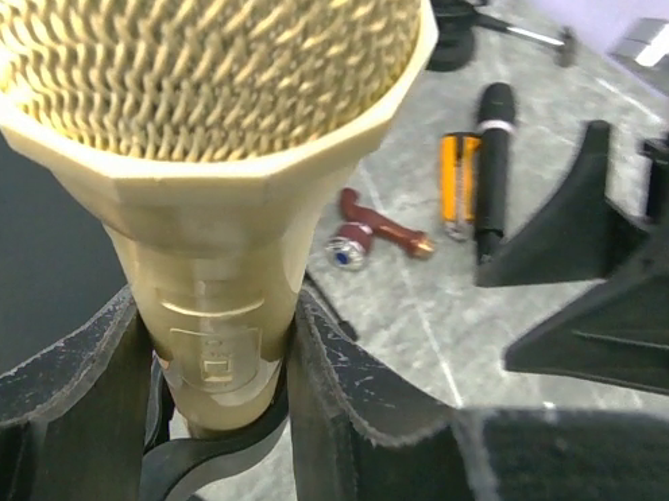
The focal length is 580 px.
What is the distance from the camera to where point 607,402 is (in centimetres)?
56.0

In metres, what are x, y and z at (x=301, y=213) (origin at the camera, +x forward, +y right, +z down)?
(0.077, -0.005, -0.005)

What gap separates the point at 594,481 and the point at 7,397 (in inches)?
2.73

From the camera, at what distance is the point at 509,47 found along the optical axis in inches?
30.97

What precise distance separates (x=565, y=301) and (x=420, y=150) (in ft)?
0.710

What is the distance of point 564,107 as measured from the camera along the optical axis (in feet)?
2.448

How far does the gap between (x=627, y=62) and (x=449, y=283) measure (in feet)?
1.018

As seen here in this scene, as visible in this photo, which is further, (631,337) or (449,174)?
(449,174)

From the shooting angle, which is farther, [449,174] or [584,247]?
[449,174]

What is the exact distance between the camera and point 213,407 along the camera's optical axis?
137 millimetres

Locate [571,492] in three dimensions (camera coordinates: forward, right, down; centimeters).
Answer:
(3.4, 1.3, 1.3)

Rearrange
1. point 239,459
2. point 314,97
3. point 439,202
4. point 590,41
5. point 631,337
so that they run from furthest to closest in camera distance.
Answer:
point 590,41 > point 439,202 > point 631,337 > point 239,459 > point 314,97

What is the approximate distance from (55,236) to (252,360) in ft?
1.074

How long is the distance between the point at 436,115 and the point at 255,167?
2.199ft

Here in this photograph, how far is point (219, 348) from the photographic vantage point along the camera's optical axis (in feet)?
0.361

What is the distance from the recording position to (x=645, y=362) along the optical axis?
0.297m

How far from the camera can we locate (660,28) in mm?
297

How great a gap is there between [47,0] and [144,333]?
0.079 m

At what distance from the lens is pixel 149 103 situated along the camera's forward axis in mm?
54

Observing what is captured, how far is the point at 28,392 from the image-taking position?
7.6cm

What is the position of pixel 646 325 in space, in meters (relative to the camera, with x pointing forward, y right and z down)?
(0.292, 0.142, 0.034)

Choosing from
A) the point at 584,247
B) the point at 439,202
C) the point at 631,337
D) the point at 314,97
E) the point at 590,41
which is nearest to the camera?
the point at 314,97

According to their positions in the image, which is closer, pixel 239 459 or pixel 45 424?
pixel 45 424
